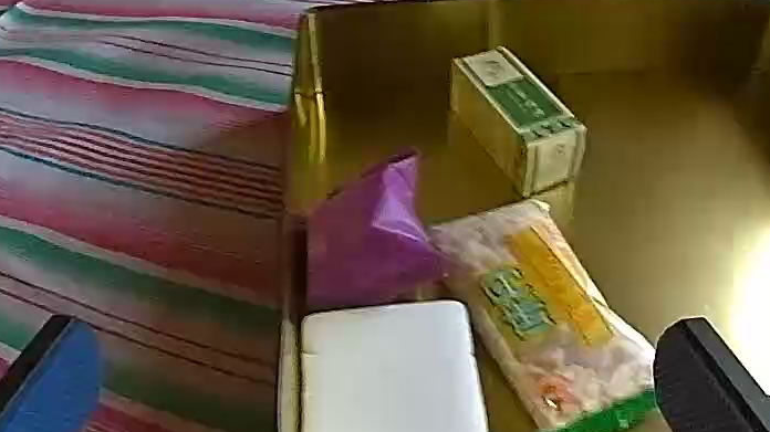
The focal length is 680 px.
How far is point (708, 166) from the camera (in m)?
0.31
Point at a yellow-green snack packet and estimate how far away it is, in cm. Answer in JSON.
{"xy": [547, 324], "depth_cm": 21.6}
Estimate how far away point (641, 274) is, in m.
0.26
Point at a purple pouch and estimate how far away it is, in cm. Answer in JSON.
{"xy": [375, 235], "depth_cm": 24.0}
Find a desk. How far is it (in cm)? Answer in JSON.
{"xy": [49, 125], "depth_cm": 34.6}
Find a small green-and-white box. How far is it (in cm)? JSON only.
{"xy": [519, 119], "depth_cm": 29.5}
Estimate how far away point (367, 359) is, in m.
0.21
